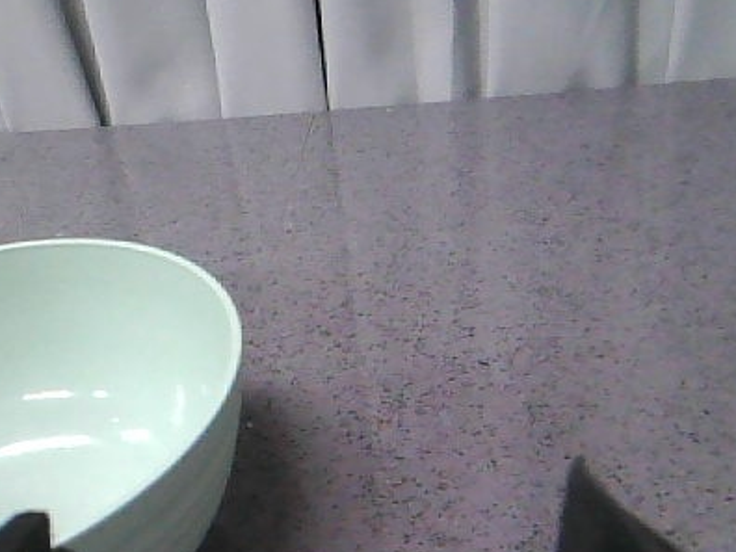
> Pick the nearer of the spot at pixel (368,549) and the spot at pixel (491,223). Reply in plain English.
Measured from the camera, the closer of the spot at pixel (368,549) and the spot at pixel (491,223) is the spot at pixel (368,549).
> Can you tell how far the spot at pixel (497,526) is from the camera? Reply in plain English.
The camera sees the spot at pixel (497,526) at a depth of 14.3 inches.
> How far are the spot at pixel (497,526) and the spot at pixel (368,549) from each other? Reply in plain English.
In the real scene, the spot at pixel (497,526) and the spot at pixel (368,549) are separated by 2.0 inches, point to point.
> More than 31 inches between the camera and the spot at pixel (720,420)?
No
